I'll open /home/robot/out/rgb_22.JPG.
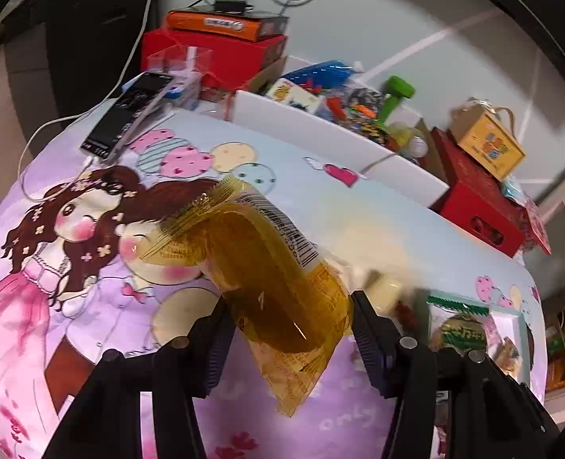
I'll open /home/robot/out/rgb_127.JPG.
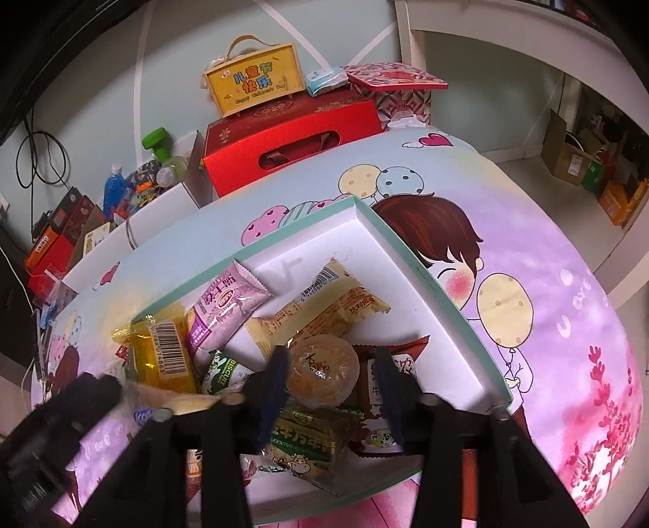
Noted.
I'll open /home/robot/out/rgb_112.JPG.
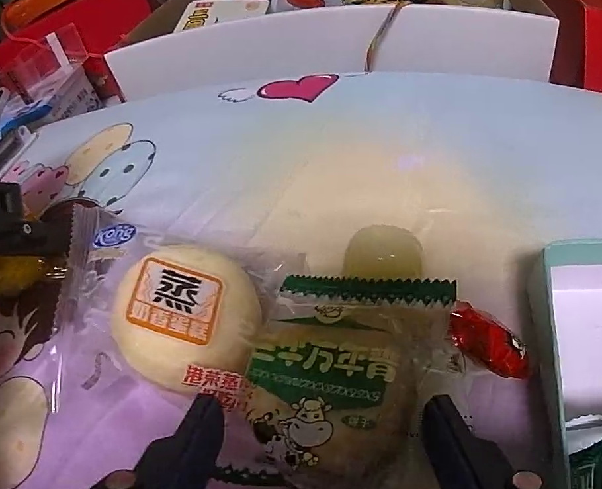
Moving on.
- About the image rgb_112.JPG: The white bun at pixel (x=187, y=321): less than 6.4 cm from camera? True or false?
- False
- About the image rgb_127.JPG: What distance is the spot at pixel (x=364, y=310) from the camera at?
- 18.4 cm
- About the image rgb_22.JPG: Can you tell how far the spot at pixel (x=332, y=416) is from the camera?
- 17.4 cm
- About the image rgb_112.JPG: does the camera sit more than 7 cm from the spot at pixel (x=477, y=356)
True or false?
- True
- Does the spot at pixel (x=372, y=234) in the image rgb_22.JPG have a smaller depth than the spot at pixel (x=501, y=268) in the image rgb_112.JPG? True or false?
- False
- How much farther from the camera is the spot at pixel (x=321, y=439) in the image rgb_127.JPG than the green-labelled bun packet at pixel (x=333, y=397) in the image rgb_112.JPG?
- 2.8 cm
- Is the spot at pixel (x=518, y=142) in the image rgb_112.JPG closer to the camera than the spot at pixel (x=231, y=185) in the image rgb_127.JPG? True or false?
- True
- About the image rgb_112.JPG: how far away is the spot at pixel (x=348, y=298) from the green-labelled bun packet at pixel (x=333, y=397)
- 3.4 cm
